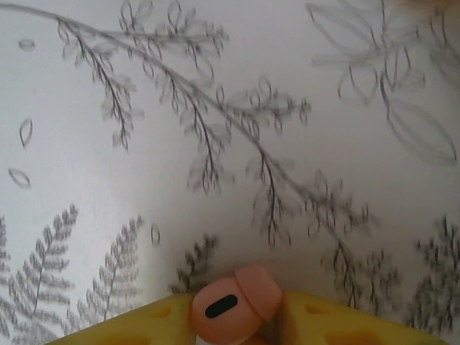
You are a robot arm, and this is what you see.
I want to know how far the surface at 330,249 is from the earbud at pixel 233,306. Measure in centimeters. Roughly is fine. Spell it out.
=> three centimetres
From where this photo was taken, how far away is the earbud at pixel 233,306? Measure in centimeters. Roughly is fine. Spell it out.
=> nine centimetres
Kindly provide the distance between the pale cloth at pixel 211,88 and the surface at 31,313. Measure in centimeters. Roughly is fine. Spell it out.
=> eight centimetres
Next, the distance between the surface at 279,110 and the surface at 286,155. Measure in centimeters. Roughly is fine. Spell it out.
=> one centimetre
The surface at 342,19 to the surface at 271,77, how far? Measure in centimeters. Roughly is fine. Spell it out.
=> two centimetres
